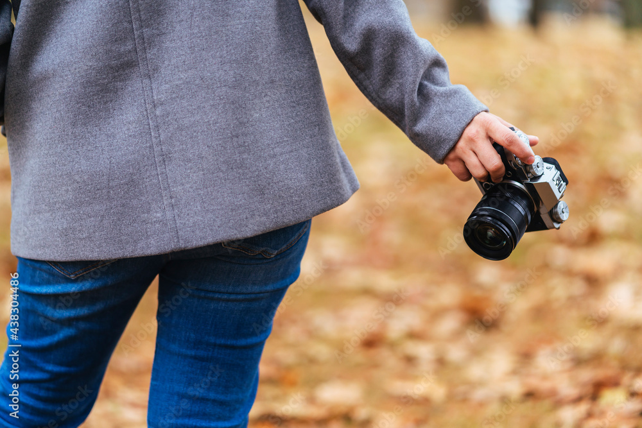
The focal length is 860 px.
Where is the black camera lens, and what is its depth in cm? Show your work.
Position in the image: (499, 221)
Opposite edges: (477, 253), (519, 188)
Size in pixels = sqrt((519 - 477)^2 + (253 - 188)^2) = 77 px
Physical size: about 8.4 cm
Distance from the camera = focal length * physical size / size in pixels = 860 * 8.4 / 77 = 93.8 cm
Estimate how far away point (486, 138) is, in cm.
88.8
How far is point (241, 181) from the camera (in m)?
0.872
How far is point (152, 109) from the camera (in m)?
0.856
